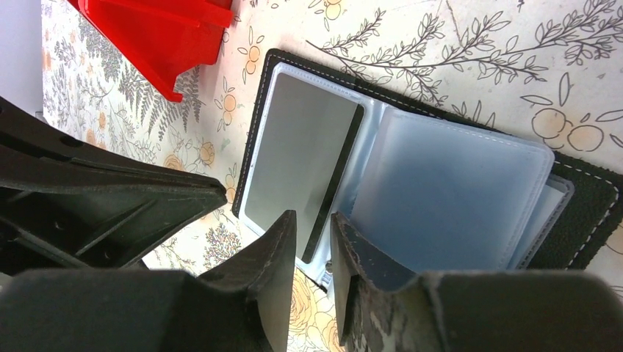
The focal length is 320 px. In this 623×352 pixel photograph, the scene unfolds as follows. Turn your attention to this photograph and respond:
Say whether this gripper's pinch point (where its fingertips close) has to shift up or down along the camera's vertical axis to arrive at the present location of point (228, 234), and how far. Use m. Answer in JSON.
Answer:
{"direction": "down", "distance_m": 0.020}

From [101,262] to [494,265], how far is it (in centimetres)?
19.1

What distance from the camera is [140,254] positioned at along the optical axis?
7.09 inches

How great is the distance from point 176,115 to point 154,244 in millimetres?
115

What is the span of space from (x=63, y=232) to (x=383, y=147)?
6.34 inches

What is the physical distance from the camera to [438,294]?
32 millimetres

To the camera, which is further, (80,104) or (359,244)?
(80,104)

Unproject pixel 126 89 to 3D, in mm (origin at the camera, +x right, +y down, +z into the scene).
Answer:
(-185, -89, 310)

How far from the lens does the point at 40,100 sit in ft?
1.91

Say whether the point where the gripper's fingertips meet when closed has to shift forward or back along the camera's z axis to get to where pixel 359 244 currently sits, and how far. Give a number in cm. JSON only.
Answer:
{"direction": "back", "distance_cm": 5.0}

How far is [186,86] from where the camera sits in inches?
9.35

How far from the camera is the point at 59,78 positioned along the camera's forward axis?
467 mm

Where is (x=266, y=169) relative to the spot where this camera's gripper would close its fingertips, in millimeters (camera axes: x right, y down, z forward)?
(-26, -24, 26)

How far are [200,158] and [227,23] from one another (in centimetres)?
9.6

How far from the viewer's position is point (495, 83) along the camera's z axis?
0.358ft

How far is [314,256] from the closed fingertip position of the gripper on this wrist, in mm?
24

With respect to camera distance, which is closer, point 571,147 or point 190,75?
point 571,147

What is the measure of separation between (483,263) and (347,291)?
0.06 meters

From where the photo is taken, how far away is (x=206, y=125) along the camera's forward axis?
225mm

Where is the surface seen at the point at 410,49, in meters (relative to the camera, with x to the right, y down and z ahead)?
(0.038, -0.052, 0.127)

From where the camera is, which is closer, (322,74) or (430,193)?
(430,193)

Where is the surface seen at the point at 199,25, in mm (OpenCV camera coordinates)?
(-66, -88, 179)

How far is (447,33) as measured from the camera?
4.63 inches

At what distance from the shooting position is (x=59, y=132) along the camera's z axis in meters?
0.16

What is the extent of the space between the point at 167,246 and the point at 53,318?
279 mm

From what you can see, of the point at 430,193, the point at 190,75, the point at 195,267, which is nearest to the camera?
the point at 430,193

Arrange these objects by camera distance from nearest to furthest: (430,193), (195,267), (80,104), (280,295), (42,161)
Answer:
(280,295) → (430,193) → (42,161) → (195,267) → (80,104)
